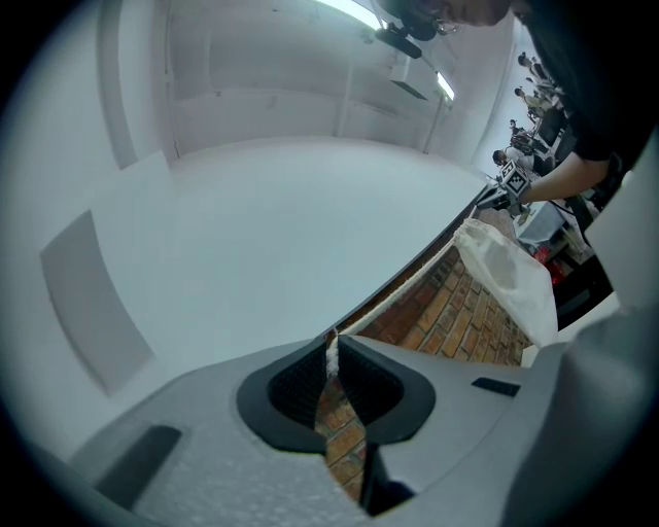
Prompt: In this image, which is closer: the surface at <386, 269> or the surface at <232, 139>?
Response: The surface at <386, 269>

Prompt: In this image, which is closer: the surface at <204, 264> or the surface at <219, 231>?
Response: The surface at <204, 264>

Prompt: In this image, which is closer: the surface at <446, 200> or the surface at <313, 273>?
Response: The surface at <313, 273>

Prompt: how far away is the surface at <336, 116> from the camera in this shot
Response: Around 143.2 cm

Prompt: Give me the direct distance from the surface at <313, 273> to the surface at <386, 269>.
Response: Around 17.7 cm

